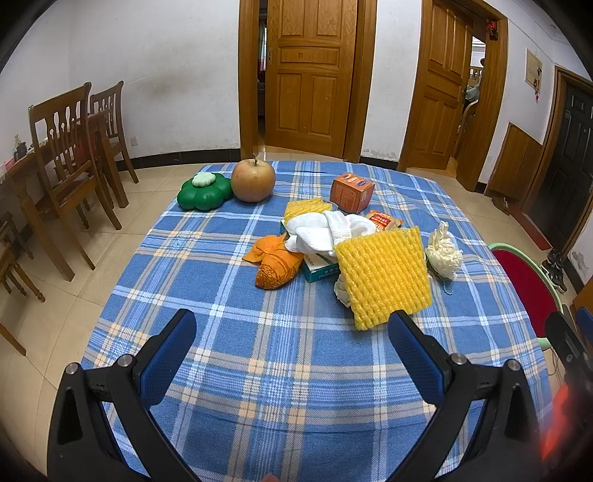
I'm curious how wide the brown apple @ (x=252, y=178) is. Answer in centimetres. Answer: Around 6.4 centimetres.
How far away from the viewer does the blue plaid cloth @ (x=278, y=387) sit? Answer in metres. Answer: Around 0.153 metres.
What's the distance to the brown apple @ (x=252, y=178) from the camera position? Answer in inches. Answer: Around 12.2 inches.
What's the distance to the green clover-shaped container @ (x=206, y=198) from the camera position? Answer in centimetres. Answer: Around 31.6 centimetres.
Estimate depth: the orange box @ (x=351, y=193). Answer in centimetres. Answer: Around 31.1 centimetres.
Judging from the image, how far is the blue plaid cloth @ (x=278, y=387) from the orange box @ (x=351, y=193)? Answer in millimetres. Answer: Around 259 millimetres.
